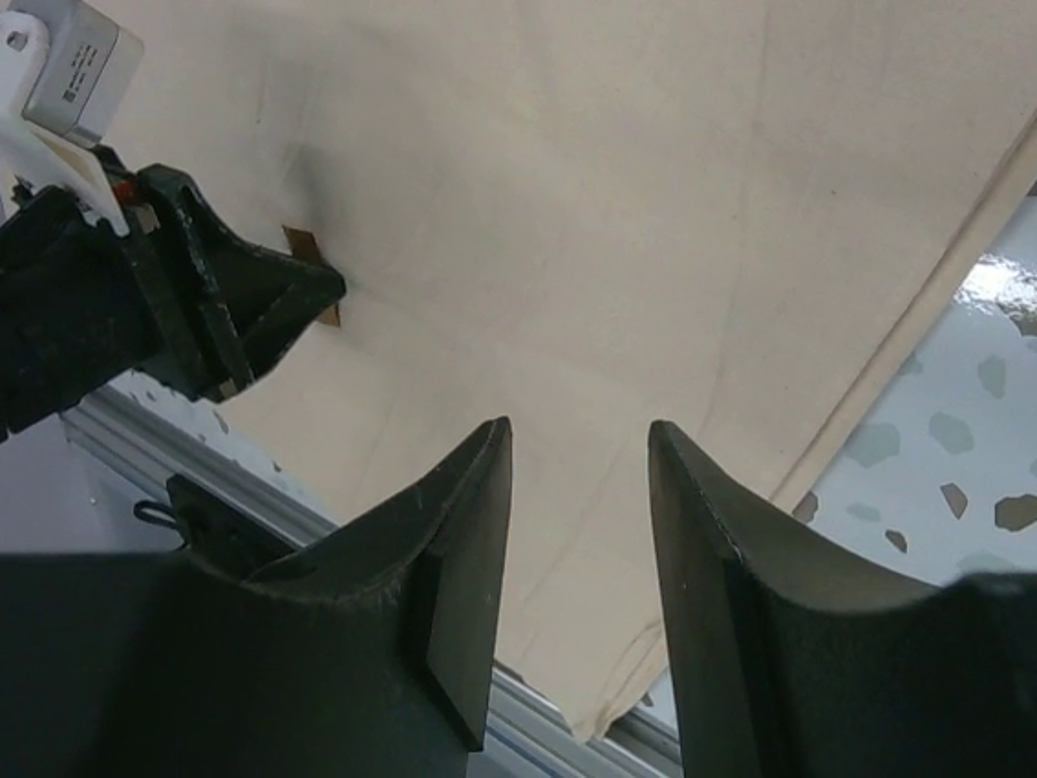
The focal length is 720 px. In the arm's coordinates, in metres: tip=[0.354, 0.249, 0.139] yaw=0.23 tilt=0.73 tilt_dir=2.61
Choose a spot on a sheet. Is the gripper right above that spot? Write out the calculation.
Sheet: at (633, 163)
Spot straight below the gripper: (778, 285)
Gap right in the image ≈ -0.055 m
Gap up in the image ≈ 0.036 m
Image right, in the arm's axes = (cos(yaw), sin(yaw)) = (cos(0.23), sin(0.23)) = (0.974, 0.228)
Image up, in the arm's axes = (-sin(yaw), cos(yaw)) = (-0.228, 0.974)
Move = gap right × image right + gap up × image up = -0.055 × (0.974, 0.228) + 0.036 × (-0.228, 0.974) = (-0.062, 0.023) m
New position = tip + move = (0.354, 0.249) + (-0.062, 0.023) = (0.292, 0.272) m
Distance to move = √((-0.062)² + 0.023²) = 0.066 m
Lined up (within 0.02 m)? 0.066 ≥ 0.02, so no
